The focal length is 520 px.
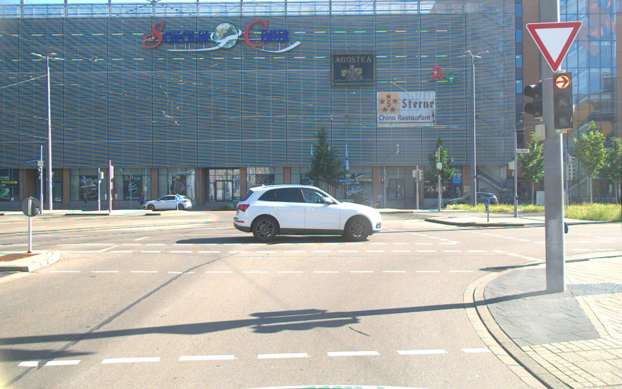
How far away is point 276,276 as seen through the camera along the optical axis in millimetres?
9407

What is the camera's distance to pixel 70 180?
208 feet

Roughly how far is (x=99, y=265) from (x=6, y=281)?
196 centimetres

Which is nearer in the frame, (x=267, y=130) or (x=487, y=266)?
(x=487, y=266)

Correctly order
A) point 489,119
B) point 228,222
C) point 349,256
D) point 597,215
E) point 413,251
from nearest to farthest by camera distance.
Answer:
1. point 349,256
2. point 413,251
3. point 228,222
4. point 597,215
5. point 489,119

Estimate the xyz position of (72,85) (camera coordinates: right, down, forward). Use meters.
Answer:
(-32.47, -13.40, 69.65)

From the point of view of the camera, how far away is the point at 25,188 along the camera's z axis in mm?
63631

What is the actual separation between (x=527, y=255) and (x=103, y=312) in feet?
32.6

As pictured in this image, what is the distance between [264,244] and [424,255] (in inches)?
177

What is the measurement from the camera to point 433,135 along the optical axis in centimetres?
6263

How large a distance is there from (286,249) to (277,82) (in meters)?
51.3

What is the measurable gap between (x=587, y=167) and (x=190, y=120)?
140ft

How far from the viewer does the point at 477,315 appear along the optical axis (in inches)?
264

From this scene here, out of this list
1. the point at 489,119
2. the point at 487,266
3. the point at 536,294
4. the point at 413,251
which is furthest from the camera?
the point at 489,119

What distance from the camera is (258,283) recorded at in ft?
28.7

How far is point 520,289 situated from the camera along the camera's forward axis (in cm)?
828

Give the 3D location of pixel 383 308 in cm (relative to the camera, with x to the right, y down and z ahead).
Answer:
(92, 152, 713)

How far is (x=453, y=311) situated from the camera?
7.07 m

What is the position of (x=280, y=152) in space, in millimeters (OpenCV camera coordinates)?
(-4234, -4426, 62661)

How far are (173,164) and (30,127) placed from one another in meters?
17.9

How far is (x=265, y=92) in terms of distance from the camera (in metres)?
62.8

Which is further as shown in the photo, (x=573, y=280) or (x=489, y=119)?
(x=489, y=119)
